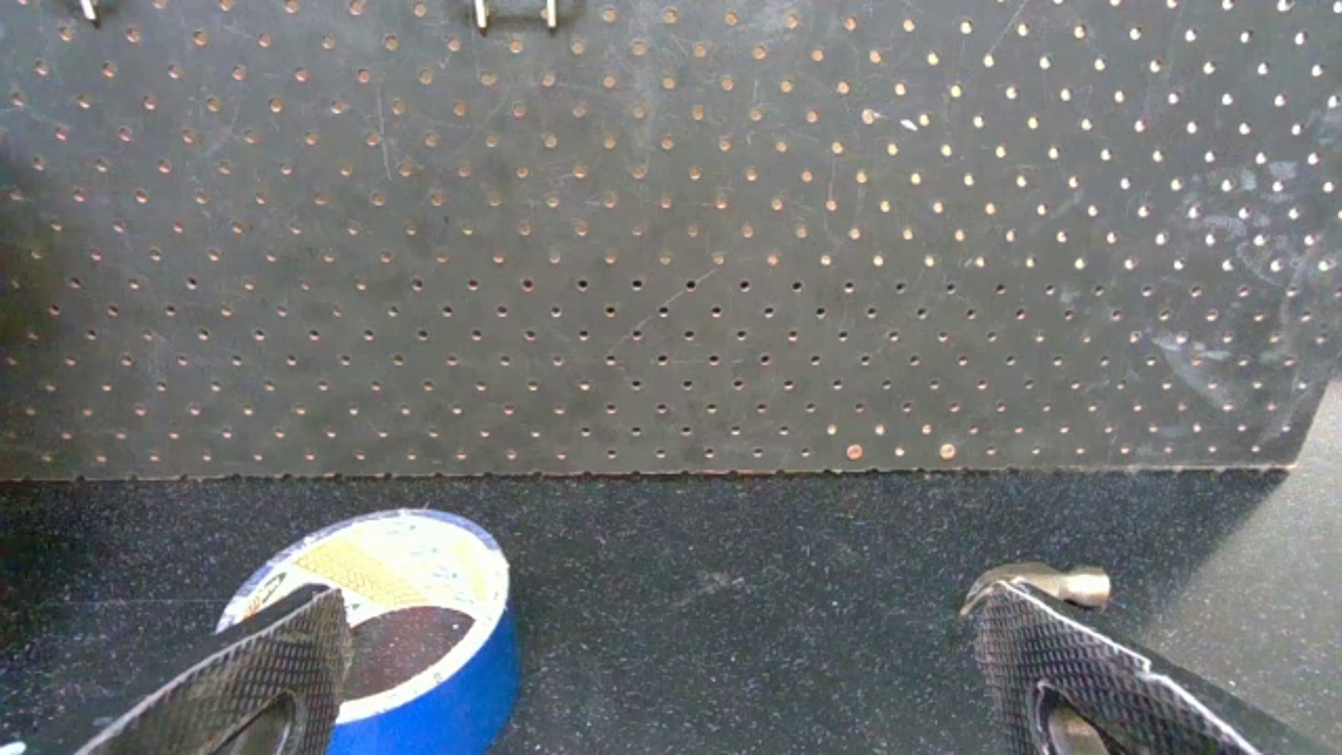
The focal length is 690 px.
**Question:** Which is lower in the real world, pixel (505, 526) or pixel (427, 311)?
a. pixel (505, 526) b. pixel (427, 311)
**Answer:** a

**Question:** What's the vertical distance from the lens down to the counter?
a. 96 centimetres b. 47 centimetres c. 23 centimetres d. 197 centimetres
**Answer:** c

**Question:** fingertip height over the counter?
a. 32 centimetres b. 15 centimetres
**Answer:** b

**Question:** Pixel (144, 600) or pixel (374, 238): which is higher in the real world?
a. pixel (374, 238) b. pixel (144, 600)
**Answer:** a

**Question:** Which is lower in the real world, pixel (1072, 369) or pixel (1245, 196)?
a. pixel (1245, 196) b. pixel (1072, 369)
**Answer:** b

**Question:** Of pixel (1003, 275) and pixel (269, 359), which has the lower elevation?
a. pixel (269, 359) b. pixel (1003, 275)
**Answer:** a

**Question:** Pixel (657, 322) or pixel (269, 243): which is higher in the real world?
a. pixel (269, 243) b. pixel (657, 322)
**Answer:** a

